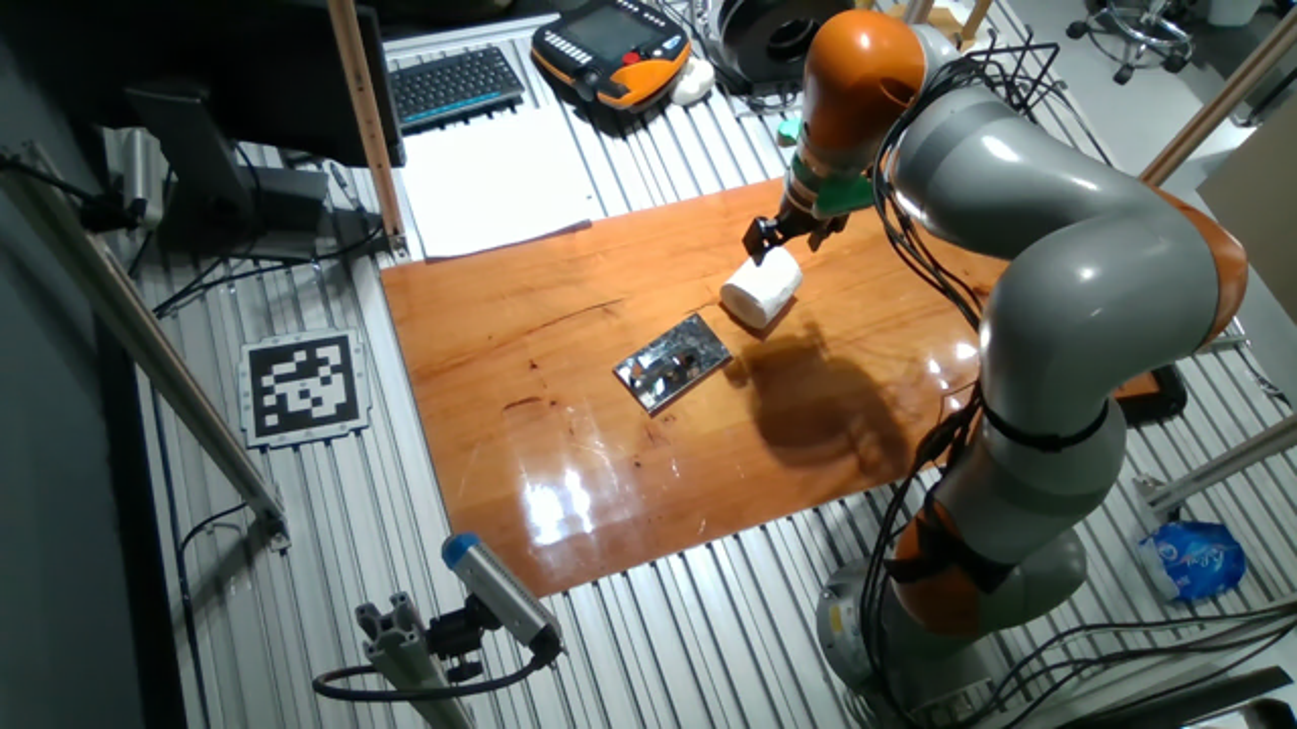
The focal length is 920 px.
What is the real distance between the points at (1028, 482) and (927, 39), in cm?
48.7
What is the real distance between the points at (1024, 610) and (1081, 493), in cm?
18.3
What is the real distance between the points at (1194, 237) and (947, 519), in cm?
35.3
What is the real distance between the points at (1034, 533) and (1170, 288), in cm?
28.2
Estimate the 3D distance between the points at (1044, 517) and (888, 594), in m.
0.20
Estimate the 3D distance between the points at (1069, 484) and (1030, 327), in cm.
19.6
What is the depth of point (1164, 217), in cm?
73.0
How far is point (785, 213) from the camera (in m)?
1.22
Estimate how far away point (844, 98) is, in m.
0.97
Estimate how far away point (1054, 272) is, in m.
0.71
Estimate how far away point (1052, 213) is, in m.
0.81
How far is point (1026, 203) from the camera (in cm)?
81.3
